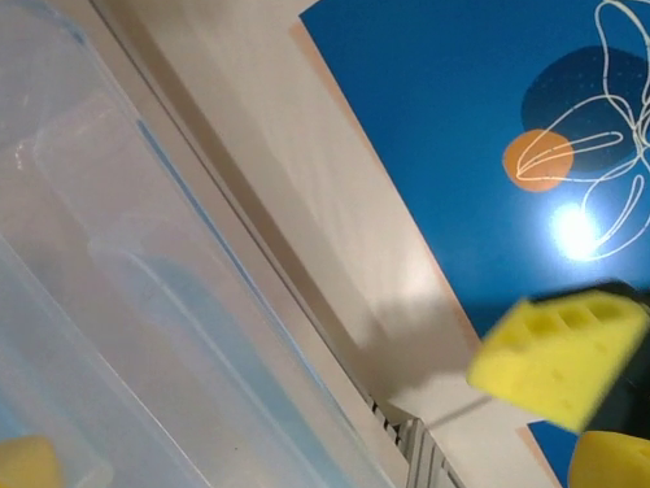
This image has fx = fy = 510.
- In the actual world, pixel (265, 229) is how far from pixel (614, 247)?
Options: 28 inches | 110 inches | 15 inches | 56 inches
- 15 inches
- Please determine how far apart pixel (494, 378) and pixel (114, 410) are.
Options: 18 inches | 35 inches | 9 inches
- 9 inches
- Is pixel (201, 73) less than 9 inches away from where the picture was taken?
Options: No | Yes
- No
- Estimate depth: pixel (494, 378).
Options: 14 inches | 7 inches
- 7 inches
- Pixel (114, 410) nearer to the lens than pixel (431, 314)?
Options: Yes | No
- Yes
